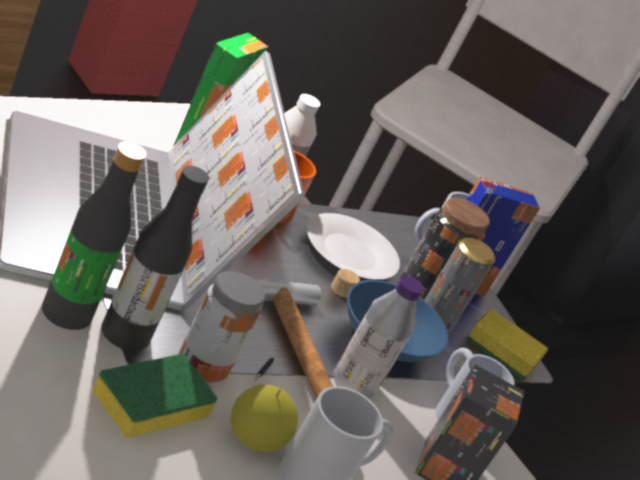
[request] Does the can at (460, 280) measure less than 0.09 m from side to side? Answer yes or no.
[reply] yes
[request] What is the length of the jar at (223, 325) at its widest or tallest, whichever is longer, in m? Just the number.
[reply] 0.12
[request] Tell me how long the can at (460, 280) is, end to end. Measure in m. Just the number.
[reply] 0.11
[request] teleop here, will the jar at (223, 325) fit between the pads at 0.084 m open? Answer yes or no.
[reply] yes
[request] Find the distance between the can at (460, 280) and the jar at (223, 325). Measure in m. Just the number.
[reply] 0.41
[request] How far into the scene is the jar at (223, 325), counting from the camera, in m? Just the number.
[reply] 1.36
